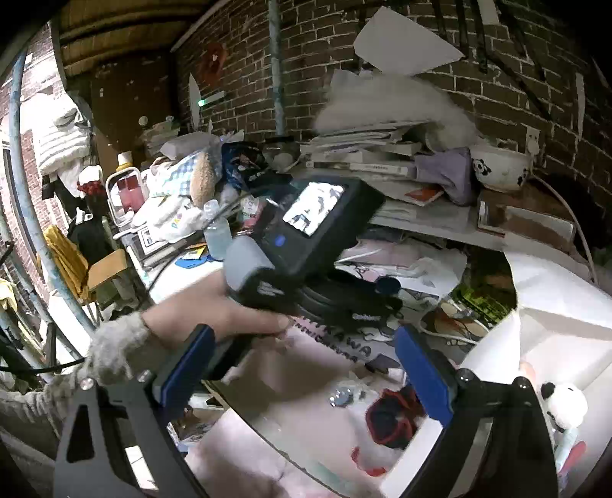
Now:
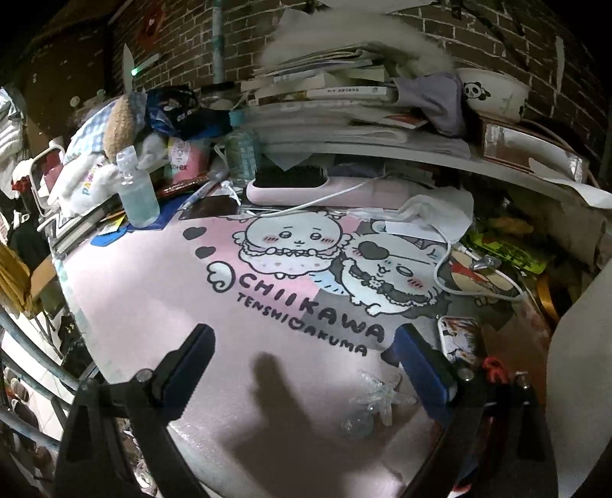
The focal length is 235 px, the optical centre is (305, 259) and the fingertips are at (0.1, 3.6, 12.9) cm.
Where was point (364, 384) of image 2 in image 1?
[348, 378]
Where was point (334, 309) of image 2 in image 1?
[344, 333]
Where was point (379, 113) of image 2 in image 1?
[401, 189]
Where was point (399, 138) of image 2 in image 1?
[411, 215]
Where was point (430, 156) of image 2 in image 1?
[432, 230]
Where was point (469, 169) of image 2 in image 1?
[461, 240]
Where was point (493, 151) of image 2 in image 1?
[486, 223]
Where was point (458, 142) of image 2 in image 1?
[462, 213]
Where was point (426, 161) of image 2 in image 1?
[429, 233]
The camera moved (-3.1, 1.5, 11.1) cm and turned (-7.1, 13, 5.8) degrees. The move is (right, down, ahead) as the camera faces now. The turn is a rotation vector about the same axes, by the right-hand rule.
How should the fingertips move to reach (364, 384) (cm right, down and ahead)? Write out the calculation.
Match in image 1: (348, 378)
Lens distortion: large, but it has little effect on this depth
With the camera's turn undone = (348, 378) rotated by (7.1, -13, -5.8) degrees = (303, 340)
Parallax in x = 303 - 364 = -61 px
Pixels from centre = 303 - 305 = -2 px
Depth = (focal length × move right - pixels from centre × move ahead) / parallax = (235 × (-3.1) - (-2) × 11.1) / (-61) = (-728.5 - (-22.2)) / (-61) = -706.3 / (-61) = 11.6 cm
Right of the camera ≈ 3.3 cm
Down from the camera ≈ 7.1 cm
From the fingertips = (right, down, depth) - fingertips = (3.3, 7.1, 11.6) - (0.1, 3.6, 12.9) = (3.2, 3.5, -1.3) cm
Would closing now pinch that exact spot? no
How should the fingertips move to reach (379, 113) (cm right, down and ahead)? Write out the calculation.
Match in image 1: (401, 189)
Lens distortion: too large to triangulate
Estimated depth ≈ 24.0 cm
Right of the camera ≈ 9.1 cm
Down from the camera ≈ -18.1 cm
From the fingertips = (right, down, depth) - fingertips = (9.1, -18.1, 24.0) - (0.1, 3.6, 12.9) = (9.0, -21.7, 11.1) cm
Would closing now pinch that exact spot? no
